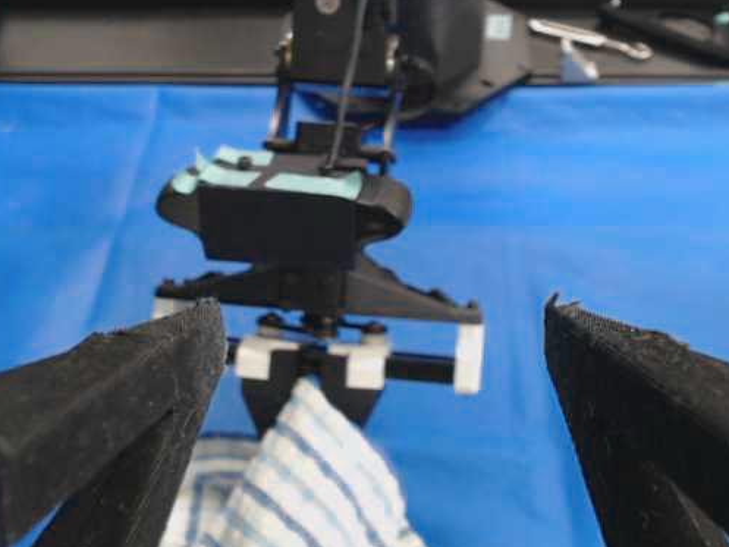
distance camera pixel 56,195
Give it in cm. Roughly 67 cm from the viewpoint.
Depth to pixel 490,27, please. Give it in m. About 0.84 m from the camera.
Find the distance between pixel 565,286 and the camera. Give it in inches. The depth is 23 in.
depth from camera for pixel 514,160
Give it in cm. Roughly 70 cm.
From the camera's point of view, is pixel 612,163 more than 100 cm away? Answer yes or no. no
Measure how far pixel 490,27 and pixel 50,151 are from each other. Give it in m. Just about 0.39 m.
